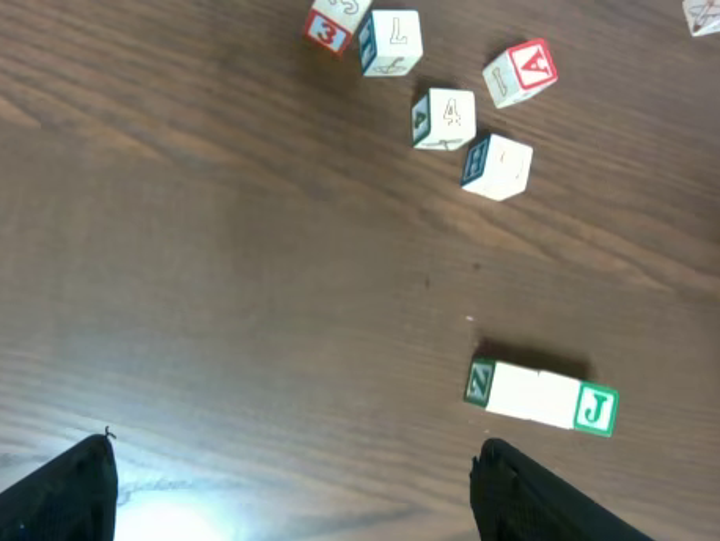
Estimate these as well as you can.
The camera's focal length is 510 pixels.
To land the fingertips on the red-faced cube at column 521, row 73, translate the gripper 14cm to the right, 5cm up and 28cm forward.
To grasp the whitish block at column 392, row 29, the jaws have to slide right.
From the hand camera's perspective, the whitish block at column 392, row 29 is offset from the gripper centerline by 8cm up.
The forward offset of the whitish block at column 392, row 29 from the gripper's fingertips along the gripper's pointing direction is 28cm.
